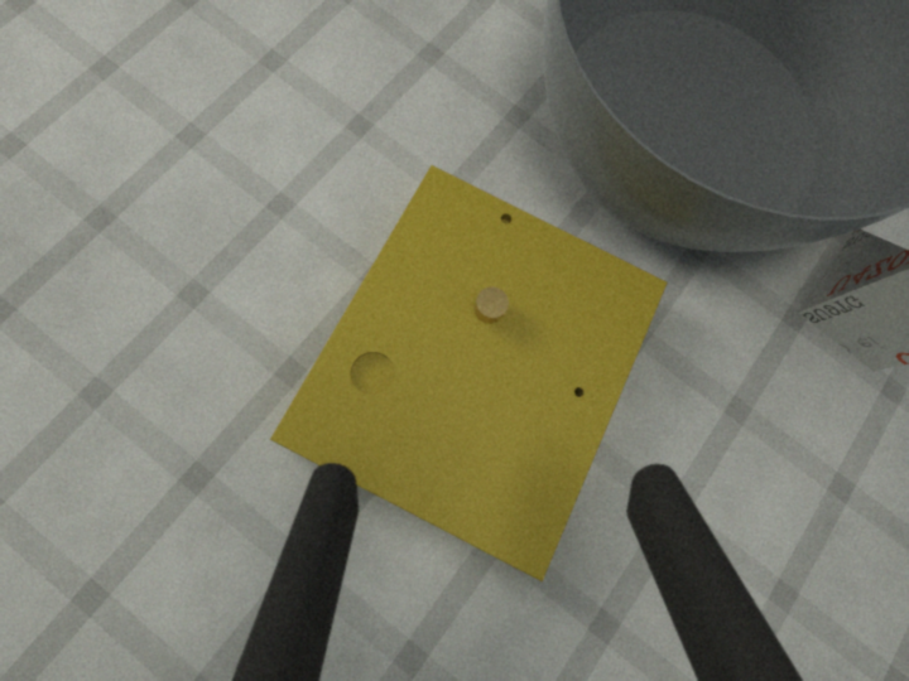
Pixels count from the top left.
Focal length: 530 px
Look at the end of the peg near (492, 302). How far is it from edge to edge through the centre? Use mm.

13

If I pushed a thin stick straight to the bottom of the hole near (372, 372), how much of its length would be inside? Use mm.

3

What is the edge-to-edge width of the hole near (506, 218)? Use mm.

5

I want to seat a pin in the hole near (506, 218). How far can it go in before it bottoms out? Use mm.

6

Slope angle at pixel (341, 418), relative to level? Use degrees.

0

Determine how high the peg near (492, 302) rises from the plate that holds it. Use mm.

9

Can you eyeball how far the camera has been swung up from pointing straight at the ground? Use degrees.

14

